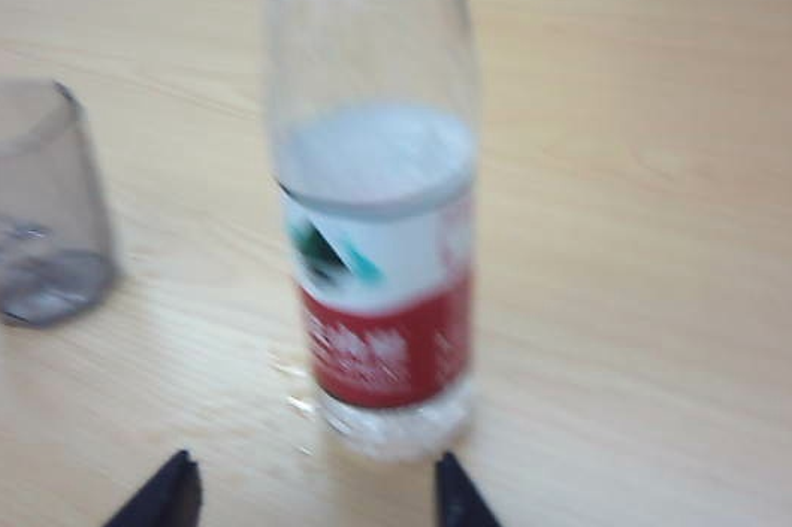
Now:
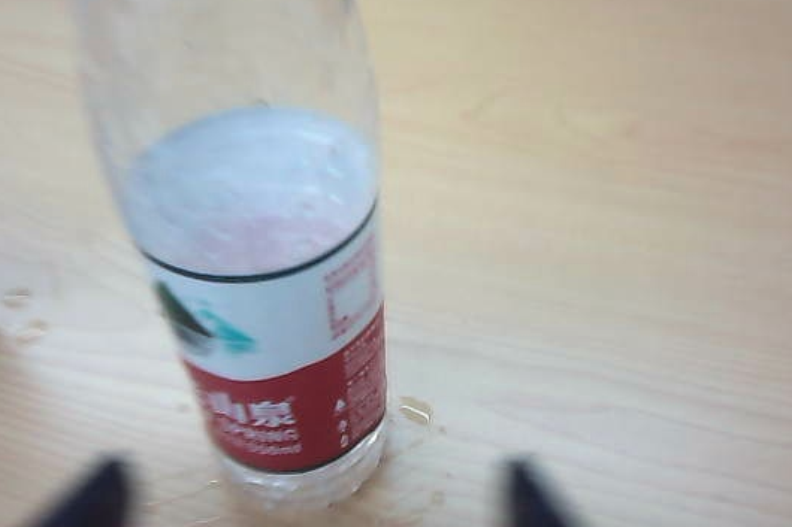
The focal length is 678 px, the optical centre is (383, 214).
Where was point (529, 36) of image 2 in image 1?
[627, 88]
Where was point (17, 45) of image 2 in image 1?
[181, 71]
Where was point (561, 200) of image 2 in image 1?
[626, 228]
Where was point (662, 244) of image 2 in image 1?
[721, 276]
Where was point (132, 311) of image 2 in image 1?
[228, 274]
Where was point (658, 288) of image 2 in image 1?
[707, 313]
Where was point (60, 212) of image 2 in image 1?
[188, 196]
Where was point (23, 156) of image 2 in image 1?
[169, 152]
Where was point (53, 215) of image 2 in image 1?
[182, 198]
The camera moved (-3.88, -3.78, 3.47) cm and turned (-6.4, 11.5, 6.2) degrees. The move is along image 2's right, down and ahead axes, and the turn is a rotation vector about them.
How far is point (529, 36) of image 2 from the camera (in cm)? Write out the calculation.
Same point in image 1: (627, 88)
Lens distortion: small
With the camera's turn undone = (627, 88) rotated by (6.4, -11.5, -6.2) degrees = (468, -2)
Disparity in x = 468 - 529 = -61 px
Pixels from centre = 468 - 383 = 85 px
Depth = (focal length × move right - pixels from centre × move ahead) / disparity = (678 × (-3.88) - 85 × 3.47) / (-61) = (-2630.64 - 294.95) / (-61) = -2925.59 / (-61) = 48.0 cm
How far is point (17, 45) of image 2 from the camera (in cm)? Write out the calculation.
Same point in image 1: (181, 71)
Lens distortion: small
With the camera's turn undone = (181, 71) rotated by (6.4, -11.5, -6.2) degrees = (-9, 6)
Disparity in y = 6 - 45 = -39 px
Pixels from centre = 6 - 214 = -208 px
Depth = (focal length × move down - pixels from centre × move ahead) / disparity = (678 × (-3.78) - (-208) × 3.47) / (-39) = (-2562.84 - (-721.76)) / (-39) = -1841.08 / (-39) = 47.2 cm
